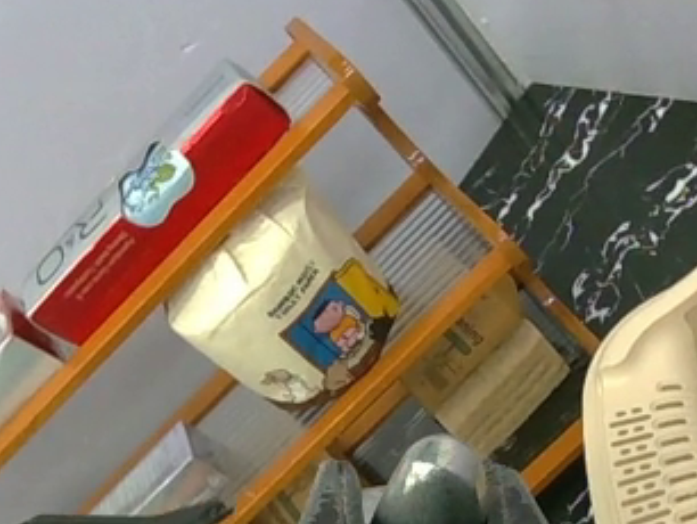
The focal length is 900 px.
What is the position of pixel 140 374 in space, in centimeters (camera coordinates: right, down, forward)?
(-17.5, 9.7, 77.5)

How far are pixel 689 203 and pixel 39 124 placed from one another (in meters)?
0.52

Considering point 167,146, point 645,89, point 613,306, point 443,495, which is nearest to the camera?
point 443,495

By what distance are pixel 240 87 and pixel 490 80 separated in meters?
0.47

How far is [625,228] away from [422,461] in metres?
0.65

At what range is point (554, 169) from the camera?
0.83m

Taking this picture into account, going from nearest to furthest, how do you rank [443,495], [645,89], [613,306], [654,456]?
[443,495], [654,456], [613,306], [645,89]

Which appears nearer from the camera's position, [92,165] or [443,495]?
[443,495]

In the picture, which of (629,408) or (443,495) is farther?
(629,408)

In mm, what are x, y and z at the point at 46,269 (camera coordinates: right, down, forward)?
(-178, 6, 557)

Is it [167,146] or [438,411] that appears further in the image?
[438,411]

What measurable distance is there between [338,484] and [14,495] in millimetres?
700

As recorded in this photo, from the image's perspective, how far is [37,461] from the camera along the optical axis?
0.76m

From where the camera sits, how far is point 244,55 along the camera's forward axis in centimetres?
81.7

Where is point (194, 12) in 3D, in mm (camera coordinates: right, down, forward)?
(-124, -204, 787)

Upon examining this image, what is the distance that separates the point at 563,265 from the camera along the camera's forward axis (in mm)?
751

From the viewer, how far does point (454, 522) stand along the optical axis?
116mm

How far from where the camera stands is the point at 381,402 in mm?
759

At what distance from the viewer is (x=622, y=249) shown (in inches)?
28.19

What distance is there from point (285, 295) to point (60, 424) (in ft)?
1.05

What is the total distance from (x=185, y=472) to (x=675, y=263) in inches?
15.55

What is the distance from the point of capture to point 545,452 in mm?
618

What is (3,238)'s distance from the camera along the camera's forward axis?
0.75 meters
